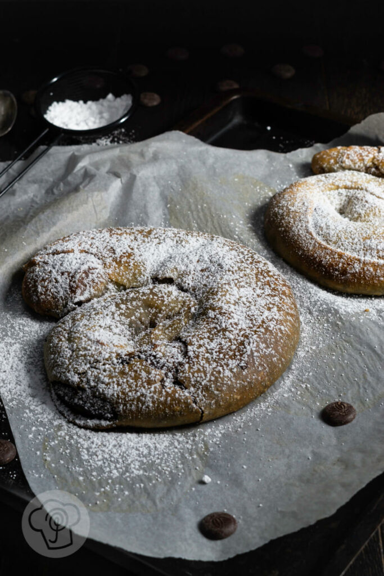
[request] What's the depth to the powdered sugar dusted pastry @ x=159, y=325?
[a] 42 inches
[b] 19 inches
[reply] [b] 19 inches
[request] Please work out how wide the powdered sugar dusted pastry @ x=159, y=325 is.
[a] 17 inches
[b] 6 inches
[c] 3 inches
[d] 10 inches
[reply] [b] 6 inches
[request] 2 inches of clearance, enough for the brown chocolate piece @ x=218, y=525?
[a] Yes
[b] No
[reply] [a] Yes
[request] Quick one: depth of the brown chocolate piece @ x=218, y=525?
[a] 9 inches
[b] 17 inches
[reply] [b] 17 inches
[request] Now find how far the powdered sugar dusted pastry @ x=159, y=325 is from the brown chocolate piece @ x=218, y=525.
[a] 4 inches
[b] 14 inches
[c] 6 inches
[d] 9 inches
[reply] [a] 4 inches
